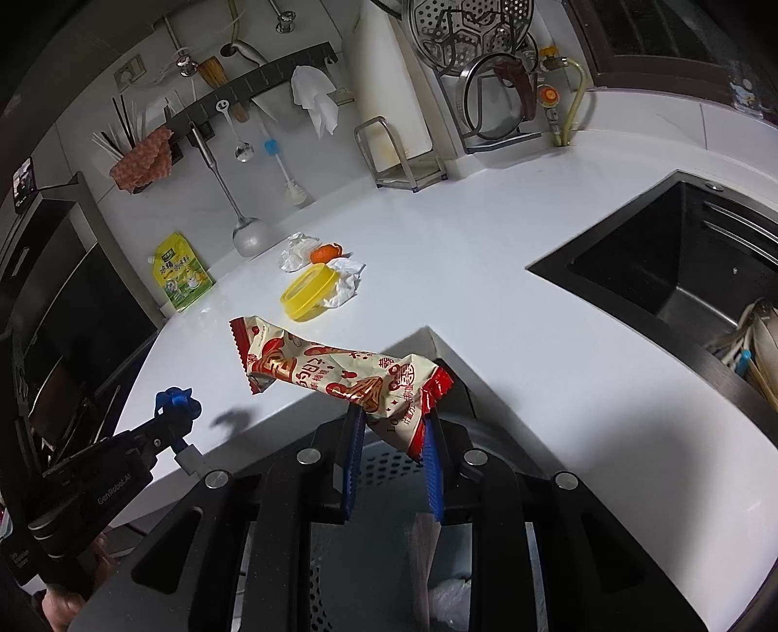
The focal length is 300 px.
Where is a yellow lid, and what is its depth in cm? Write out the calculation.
Location: (314, 284)
Endpoints: (285, 311), (330, 268)
Size in the image = sqrt((330 - 285)**2 + (311 - 268)**2) = 62 px
Actual size ~ 6.3 cm
Distance = focal length * actual size / size in the image = 300 * 6.3 / 62 = 30.5 cm
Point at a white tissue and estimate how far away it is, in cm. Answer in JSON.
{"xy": [311, 86], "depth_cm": 46.0}
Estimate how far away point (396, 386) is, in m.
0.111
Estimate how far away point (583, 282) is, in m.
0.186
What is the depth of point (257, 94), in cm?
46.2
